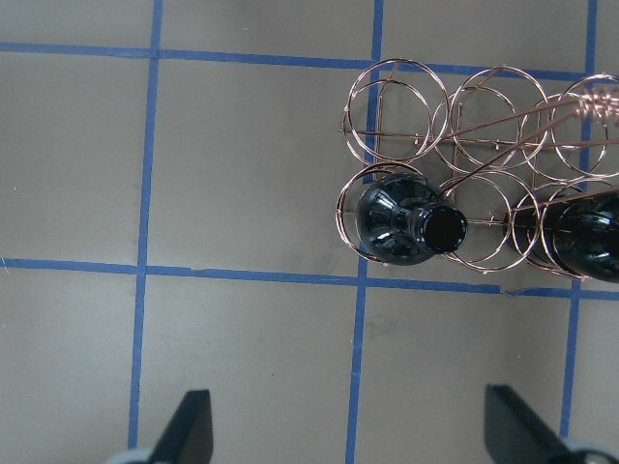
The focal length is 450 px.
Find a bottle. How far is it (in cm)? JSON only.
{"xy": [392, 203], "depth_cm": 32.0}
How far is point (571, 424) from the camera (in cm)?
49.7
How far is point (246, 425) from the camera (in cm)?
49.8
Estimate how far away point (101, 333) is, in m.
0.496
